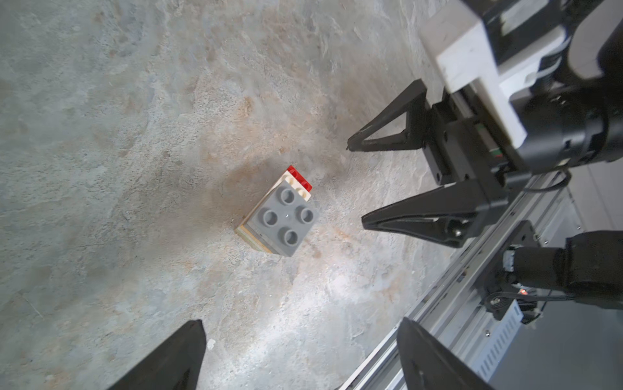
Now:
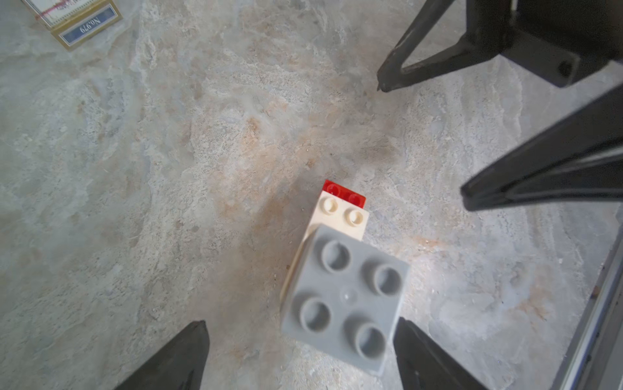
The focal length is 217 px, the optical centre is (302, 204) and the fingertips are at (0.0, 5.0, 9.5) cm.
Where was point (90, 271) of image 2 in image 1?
[75, 162]
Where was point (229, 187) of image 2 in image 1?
[215, 142]
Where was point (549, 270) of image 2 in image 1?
[405, 275]
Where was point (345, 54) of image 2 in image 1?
[331, 82]
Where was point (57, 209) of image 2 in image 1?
[54, 98]
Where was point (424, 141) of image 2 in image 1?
[362, 168]
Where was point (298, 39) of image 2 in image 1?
[302, 53]
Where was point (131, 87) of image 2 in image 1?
[152, 22]
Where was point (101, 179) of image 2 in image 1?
[104, 90]
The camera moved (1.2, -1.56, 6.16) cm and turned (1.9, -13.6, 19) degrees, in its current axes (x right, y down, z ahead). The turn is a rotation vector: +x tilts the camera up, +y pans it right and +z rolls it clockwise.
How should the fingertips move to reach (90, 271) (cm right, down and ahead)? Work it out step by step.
Match in image 1: (75, 162)
Lens distortion: small
With the camera's turn undone = (75, 162) rotated by (-1.9, 13.6, -19) degrees = (162, 231)
Disparity in x = 162 - 90 = 72 px
Pixels from centre = 162 - 302 = -140 px
Depth = (focal length * move right - pixels from centre * move ahead) / disparity = (217 * 1.2 - (-140) * 6.16) / 72 = (260.4 - (-862.4)) / 72 = 1122.8 / 72 = 15.6 cm
Right of the camera ~ -15.2 cm
Down from the camera ~ 4.5 cm
Offset = (right, down, depth) - fingertips = (-15.2, 4.5, 15.6) - (0.0, 5.0, 9.5) = (-15.2, -0.5, 6.1) cm
Is that point where the fingertips would close? no
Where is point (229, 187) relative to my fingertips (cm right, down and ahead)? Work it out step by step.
Match in image 1: (215, 142)
Lens distortion: small, but non-square pixels can throw off triangulation
Depth ~ 17.7 cm
Right of the camera = (x - centre x) * depth / focal length = (229 - 302) * 17.7 / 217 = -6.0 cm
Down from the camera = (y - centre y) * depth / focal length = (187 - 204) * 17.7 / 217 = -1.4 cm
Offset = (right, down, depth) - fingertips = (-6.0, -1.4, 17.7) - (0.0, 5.0, 9.5) = (-6.0, -6.4, 8.2) cm
Is that point where the fingertips would close? no
